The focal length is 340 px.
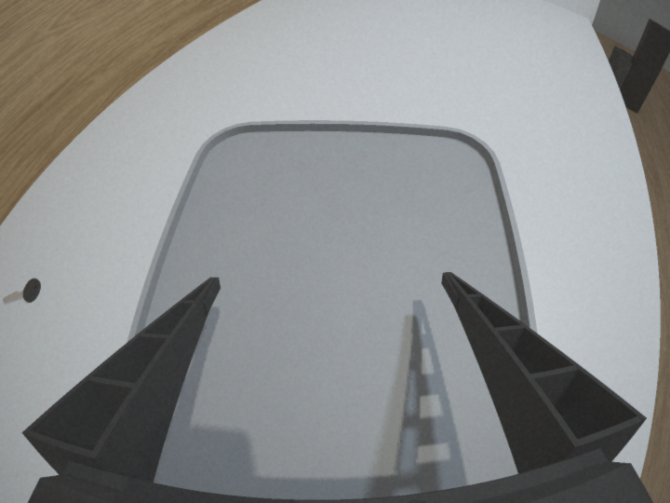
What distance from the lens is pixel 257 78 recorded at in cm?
31.4

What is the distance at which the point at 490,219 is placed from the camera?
8.23 inches

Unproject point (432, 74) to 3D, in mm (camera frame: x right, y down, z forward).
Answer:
(98, -179, 308)

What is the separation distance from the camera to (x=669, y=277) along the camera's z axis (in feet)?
3.573

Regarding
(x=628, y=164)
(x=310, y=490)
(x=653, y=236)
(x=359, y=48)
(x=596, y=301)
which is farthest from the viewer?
(x=359, y=48)

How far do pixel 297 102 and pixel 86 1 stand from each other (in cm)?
41.7

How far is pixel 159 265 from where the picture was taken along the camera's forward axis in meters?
0.197

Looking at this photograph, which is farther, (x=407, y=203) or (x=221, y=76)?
(x=221, y=76)

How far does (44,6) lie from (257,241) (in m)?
0.490

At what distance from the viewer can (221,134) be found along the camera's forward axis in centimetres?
25.4

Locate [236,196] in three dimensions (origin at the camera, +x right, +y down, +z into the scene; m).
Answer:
(-0.067, -0.038, 0.228)

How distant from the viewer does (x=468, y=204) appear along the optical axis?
0.216 metres

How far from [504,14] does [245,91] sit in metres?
0.452

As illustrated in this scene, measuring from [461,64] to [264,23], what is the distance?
27.2 centimetres

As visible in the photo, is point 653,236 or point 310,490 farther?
point 653,236

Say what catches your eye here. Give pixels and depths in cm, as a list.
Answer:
- tray (336, 310): 18.3 cm
- key (26, 292): 19.4 cm

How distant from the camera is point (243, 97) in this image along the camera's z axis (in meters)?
0.297

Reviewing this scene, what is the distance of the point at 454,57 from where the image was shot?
1.080ft
